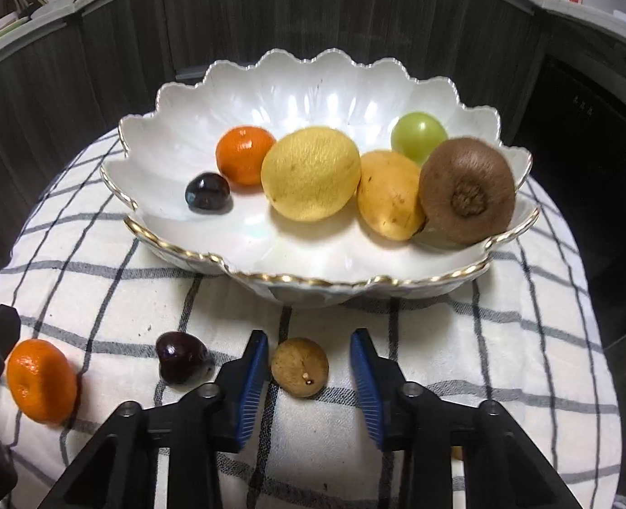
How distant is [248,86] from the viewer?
23.8 cm

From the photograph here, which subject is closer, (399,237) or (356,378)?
(356,378)

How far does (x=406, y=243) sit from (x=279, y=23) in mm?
671

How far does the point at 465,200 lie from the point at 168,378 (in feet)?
0.507

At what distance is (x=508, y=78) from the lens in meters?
0.484

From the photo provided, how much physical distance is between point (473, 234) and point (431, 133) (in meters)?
0.105

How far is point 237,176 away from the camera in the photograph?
0.179 meters

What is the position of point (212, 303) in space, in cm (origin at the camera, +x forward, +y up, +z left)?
(14.7, -2.7, 5.6)

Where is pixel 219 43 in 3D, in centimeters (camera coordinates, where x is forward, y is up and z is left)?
(55.8, 56.1, 24.3)

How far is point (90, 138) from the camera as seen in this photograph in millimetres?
710

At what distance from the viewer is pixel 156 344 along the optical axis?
0.108m

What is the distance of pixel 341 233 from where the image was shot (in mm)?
171

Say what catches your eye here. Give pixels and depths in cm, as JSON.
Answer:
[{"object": "small brown fruit", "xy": [300, 367], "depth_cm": 10.9}]

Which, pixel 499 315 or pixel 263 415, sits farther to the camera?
pixel 499 315

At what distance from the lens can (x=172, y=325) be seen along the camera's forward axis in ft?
0.450

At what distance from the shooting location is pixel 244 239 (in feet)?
0.545

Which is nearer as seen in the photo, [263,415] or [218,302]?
[263,415]

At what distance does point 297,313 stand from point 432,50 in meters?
0.700
